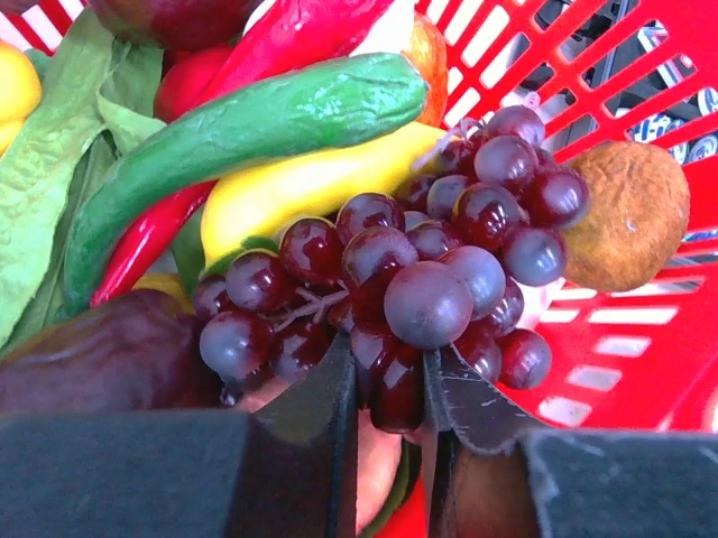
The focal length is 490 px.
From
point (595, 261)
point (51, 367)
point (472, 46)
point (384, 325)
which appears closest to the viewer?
point (384, 325)

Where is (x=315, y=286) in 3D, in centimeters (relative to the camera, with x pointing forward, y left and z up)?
(15.0, 1.3, -0.5)

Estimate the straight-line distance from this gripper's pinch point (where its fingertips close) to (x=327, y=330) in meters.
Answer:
0.021

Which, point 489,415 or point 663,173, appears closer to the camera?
point 489,415

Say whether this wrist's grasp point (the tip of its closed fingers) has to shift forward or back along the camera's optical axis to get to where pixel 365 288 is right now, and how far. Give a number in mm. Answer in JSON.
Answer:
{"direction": "back", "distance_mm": 20}

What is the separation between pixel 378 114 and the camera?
15.1cm

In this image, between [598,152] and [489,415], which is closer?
[489,415]

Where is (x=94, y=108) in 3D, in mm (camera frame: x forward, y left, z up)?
(217, 114, 70)

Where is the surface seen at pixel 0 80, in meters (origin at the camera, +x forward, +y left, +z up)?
(0.198, 0.139, 0.074)

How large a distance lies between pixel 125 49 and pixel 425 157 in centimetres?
16.5

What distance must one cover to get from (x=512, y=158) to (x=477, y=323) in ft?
0.169

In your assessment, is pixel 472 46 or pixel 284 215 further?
pixel 472 46

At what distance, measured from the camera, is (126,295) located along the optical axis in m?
0.170

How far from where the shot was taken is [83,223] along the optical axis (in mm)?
175

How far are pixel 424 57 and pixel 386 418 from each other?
0.167m

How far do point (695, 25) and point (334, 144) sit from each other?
0.128 meters

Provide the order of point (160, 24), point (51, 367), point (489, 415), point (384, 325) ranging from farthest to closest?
point (160, 24)
point (51, 367)
point (384, 325)
point (489, 415)

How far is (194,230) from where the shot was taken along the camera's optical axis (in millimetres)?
191

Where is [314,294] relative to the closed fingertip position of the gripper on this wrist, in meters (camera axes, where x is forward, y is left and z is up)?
(0.003, 0.025, 0.012)

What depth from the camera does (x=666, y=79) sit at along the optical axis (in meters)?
0.342

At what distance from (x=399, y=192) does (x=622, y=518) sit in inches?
5.77

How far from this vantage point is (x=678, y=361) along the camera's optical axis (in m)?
0.133

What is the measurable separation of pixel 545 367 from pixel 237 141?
0.118m

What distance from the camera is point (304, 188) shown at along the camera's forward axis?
163 millimetres

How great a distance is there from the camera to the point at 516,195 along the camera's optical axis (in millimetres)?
149

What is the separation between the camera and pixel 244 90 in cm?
15.3

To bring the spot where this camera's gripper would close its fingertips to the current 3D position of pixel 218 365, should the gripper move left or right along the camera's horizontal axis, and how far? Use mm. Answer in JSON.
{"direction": "left", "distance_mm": 52}
